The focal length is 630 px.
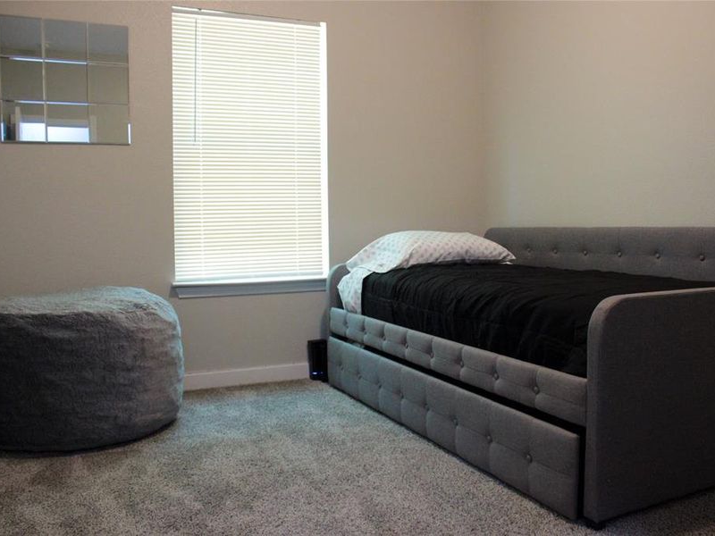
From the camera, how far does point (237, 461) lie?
7.40ft

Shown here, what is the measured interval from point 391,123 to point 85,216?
1.73 m

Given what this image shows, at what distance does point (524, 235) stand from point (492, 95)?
99 centimetres

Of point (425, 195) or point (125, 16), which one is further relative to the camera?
point (425, 195)

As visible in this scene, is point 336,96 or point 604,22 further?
point 336,96

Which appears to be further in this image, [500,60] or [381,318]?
[500,60]

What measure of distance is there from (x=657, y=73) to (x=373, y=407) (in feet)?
6.23

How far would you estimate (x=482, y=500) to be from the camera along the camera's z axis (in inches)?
74.2

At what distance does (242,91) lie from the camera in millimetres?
3431

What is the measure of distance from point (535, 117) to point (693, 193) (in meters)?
1.12

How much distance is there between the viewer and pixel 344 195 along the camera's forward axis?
11.7 ft

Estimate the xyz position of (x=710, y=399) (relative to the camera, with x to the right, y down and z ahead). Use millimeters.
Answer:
(1006, 375, 1791)

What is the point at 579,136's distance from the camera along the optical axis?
3.14m

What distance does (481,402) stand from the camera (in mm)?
2063

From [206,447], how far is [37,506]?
0.63 m

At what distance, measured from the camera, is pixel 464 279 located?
2508 mm

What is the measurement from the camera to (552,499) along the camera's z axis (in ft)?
5.78

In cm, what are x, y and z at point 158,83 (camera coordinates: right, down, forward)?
(-98, -91, 315)

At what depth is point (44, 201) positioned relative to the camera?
2.98 metres

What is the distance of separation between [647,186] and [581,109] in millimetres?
592

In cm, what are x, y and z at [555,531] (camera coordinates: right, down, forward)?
(53, 70, 168)
